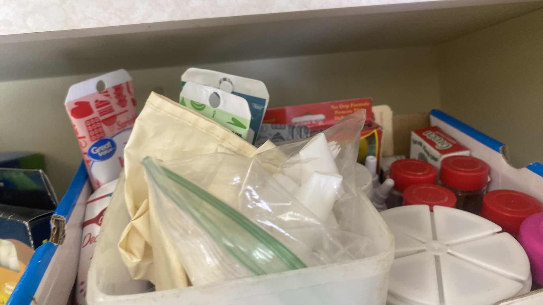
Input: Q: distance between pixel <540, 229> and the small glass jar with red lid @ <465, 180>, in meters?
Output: 0.068 m
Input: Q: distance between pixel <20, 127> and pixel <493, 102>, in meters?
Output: 0.432 m
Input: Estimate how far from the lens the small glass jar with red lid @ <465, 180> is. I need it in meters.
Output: 0.299 m
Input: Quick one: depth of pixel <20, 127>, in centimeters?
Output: 37.7 cm
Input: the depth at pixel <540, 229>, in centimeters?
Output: 23.7 cm
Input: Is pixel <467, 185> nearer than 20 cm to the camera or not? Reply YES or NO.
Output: NO
